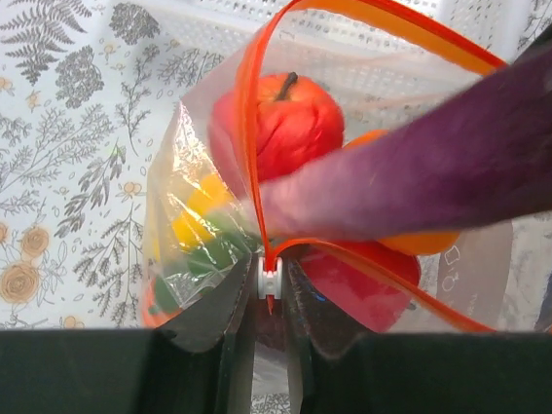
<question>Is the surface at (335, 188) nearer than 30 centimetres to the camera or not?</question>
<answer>Yes.</answer>
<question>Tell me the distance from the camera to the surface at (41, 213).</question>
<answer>37.4 centimetres.</answer>
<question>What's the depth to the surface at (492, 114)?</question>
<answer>9.8 centimetres.</answer>
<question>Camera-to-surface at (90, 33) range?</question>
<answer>42.6 centimetres.</answer>
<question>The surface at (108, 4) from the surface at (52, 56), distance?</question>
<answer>8.7 centimetres.</answer>
